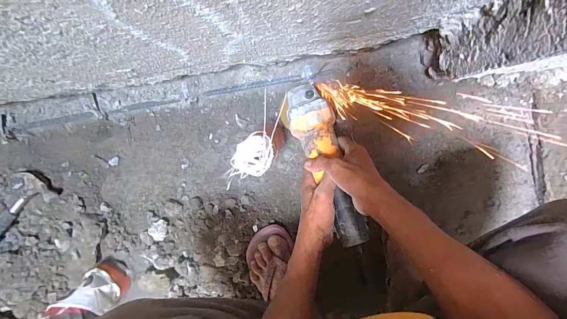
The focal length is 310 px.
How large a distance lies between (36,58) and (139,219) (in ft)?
1.416

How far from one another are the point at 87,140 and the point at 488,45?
2.334 ft

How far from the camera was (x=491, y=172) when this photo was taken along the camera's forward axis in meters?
0.553

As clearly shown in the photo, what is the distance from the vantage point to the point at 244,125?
59.2 centimetres

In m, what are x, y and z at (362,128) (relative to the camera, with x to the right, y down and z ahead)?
(0.150, -0.058, 0.573)

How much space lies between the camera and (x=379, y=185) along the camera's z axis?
14.50 inches

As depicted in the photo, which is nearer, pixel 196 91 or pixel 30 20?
pixel 30 20

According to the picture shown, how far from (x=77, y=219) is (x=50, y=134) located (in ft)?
0.612

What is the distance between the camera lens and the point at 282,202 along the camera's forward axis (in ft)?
2.029

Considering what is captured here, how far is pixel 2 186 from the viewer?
2.233 ft

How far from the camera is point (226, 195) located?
62.7 centimetres

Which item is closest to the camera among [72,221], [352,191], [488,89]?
[352,191]

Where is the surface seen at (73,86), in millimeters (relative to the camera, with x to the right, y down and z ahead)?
(-298, -105, 445)

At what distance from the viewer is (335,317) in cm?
63.0

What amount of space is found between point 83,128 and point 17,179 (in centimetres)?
18.9

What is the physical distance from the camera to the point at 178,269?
2.048 ft

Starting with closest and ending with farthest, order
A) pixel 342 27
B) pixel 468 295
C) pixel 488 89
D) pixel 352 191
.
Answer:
1. pixel 468 295
2. pixel 342 27
3. pixel 352 191
4. pixel 488 89

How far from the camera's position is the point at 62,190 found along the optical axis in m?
0.665

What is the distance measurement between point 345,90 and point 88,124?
519 mm

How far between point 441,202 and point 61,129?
30.41 inches

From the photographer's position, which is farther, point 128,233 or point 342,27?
point 128,233

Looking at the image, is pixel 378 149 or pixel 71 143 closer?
pixel 378 149

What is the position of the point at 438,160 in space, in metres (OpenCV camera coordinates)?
(0.291, 0.001, 0.561)
